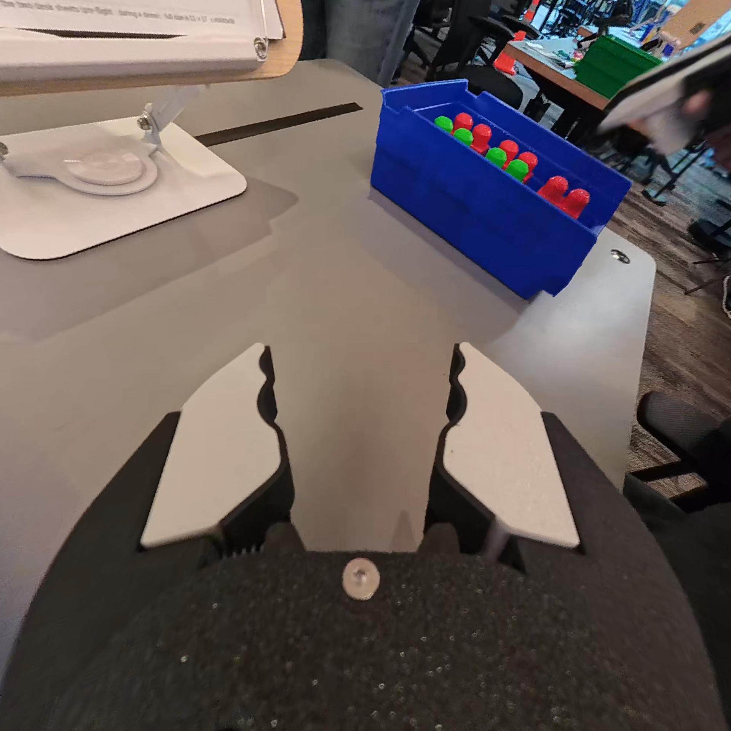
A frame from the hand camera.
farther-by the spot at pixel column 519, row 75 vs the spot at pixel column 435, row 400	3642 mm.
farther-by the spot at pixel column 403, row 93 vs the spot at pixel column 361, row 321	71 mm.
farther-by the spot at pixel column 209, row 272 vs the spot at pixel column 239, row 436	201 mm.
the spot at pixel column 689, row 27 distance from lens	1525 mm.
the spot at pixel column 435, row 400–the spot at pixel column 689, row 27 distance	2625 mm.
